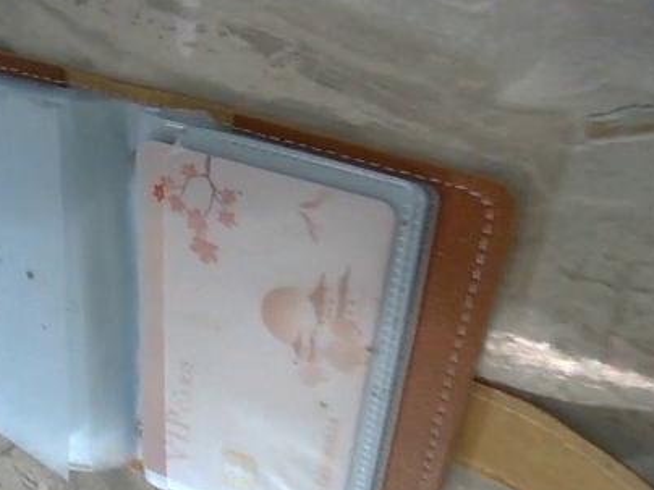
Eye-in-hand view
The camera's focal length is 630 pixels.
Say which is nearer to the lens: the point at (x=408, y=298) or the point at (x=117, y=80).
Closer: the point at (x=408, y=298)
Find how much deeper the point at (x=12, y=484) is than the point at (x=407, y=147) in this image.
That's about 9.6 centimeters.
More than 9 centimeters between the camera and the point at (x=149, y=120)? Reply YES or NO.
YES
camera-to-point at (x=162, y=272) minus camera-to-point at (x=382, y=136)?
The point at (x=162, y=272) sits 2.1 centimeters further back.
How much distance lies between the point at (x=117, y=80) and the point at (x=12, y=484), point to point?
I get 14.9 centimeters.
